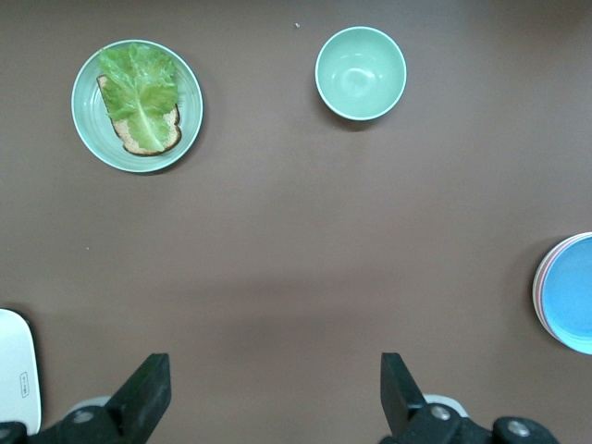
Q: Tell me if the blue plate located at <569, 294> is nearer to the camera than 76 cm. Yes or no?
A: Yes.
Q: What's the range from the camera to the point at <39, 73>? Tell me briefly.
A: About 56.2 cm.
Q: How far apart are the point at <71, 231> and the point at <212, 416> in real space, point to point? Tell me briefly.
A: About 39.0 cm apart.
